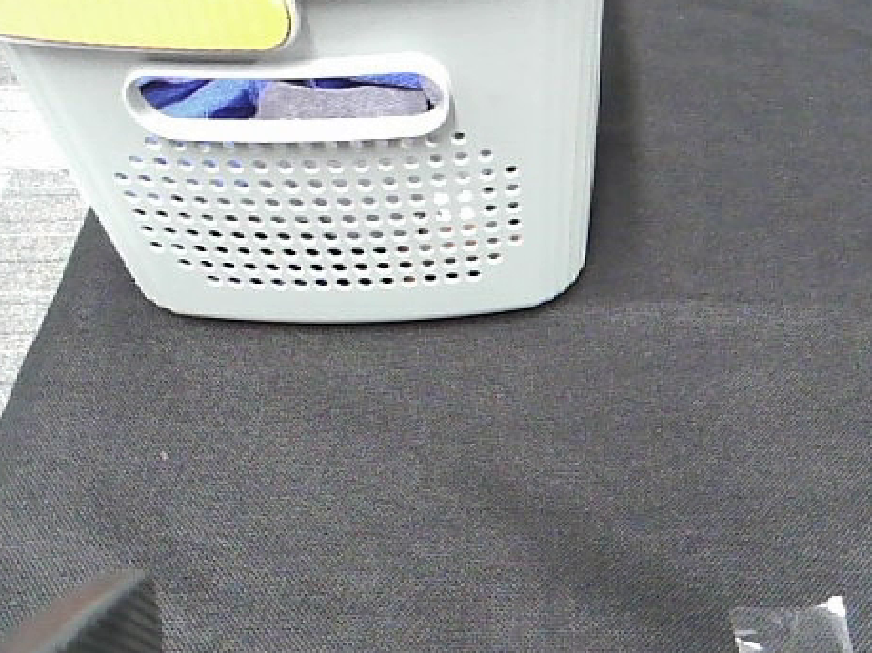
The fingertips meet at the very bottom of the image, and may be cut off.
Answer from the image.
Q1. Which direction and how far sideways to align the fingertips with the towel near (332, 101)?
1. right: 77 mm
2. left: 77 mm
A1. 2. left: 77 mm

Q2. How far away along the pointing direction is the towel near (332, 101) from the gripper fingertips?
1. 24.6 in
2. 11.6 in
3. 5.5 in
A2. 2. 11.6 in

